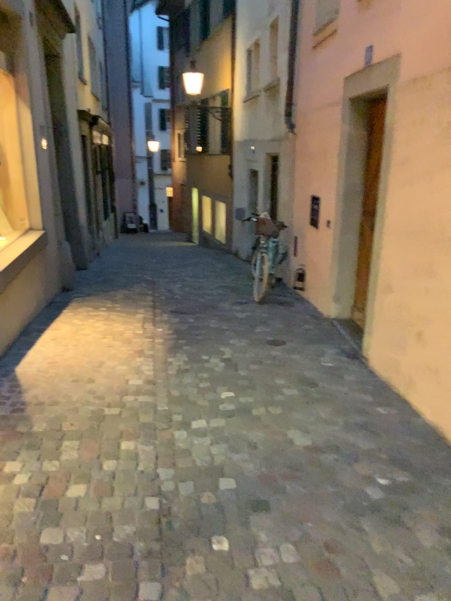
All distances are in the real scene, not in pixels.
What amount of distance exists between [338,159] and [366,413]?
103 inches

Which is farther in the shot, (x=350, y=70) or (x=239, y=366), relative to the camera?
(x=350, y=70)

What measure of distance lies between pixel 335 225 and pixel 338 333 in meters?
1.07

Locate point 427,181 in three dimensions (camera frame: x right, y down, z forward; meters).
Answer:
(1.22, -0.68, 2.98)

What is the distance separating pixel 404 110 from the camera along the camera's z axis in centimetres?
320

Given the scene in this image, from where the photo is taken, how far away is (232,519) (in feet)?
6.90

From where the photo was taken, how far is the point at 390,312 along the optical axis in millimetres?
3604

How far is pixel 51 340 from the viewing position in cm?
448

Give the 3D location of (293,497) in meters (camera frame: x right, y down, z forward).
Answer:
(0.31, 0.92, 2.23)

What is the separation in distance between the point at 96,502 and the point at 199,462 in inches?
22.5

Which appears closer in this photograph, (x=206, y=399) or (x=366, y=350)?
(x=206, y=399)

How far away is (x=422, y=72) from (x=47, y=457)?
10.00ft

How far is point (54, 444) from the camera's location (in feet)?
8.72

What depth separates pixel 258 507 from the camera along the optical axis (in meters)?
2.17

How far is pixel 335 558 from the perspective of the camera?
1862mm

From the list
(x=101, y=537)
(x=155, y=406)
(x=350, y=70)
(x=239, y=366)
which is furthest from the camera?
(x=350, y=70)

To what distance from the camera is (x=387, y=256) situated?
3.68 m

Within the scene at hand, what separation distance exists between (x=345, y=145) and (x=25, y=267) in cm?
329

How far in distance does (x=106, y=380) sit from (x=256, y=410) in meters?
1.17

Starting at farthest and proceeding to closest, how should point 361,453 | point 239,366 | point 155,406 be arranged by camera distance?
1. point 239,366
2. point 155,406
3. point 361,453

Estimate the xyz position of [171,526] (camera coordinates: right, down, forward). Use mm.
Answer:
(-221, 967, 2061)

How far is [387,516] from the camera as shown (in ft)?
6.84

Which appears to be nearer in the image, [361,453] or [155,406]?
[361,453]
